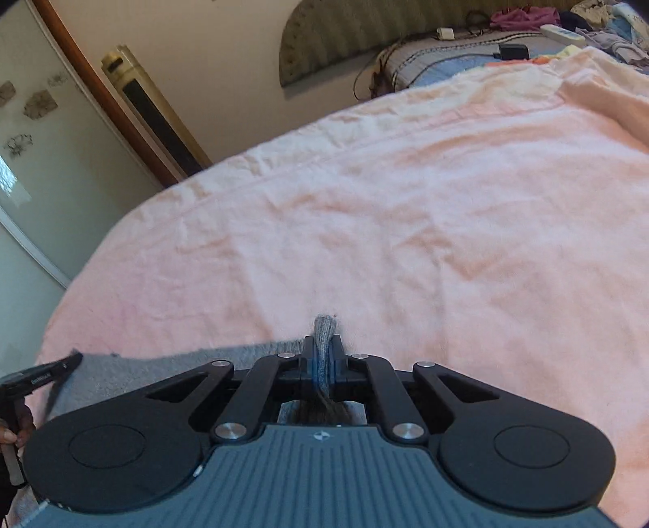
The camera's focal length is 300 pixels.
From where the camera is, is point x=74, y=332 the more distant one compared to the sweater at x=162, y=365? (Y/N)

Y

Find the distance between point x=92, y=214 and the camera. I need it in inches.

37.5 in

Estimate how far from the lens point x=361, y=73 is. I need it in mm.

961 mm

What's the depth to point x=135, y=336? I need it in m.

0.279 m

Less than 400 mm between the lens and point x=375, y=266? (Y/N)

Y

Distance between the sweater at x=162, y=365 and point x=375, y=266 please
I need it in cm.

19.5 cm

